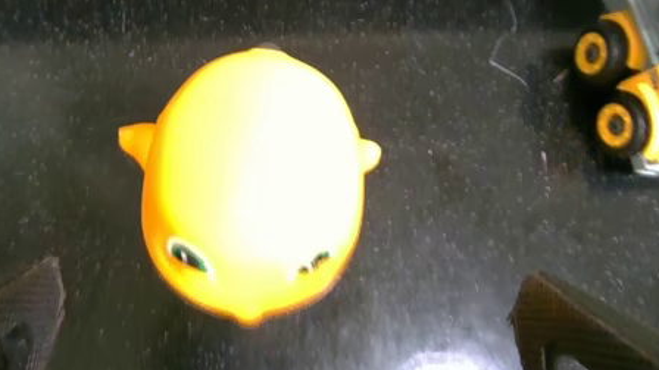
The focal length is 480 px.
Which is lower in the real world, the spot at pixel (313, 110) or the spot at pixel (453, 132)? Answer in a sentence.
It's the spot at pixel (453, 132).

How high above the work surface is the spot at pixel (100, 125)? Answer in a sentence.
Its height is 0 mm.

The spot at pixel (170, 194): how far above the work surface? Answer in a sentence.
It's 133 mm up.

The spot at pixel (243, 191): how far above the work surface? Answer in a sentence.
Its height is 137 mm.

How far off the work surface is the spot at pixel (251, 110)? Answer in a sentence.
Its height is 137 mm.

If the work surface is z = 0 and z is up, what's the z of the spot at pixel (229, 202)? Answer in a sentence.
Its height is 137 mm.

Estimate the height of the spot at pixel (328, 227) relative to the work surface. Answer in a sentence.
Its height is 132 mm.

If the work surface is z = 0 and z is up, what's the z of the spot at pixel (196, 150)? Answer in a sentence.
Its height is 135 mm.

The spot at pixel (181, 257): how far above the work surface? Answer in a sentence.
Its height is 128 mm.

